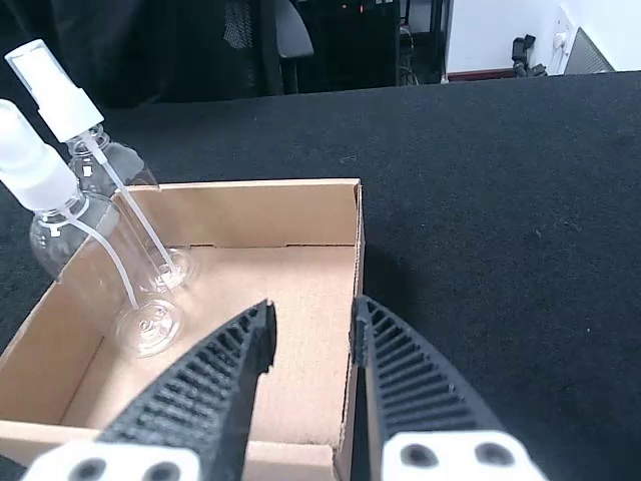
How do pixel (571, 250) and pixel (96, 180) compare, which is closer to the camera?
pixel (96, 180)
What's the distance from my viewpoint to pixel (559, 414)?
23.6 cm
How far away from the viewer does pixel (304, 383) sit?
26.3 cm
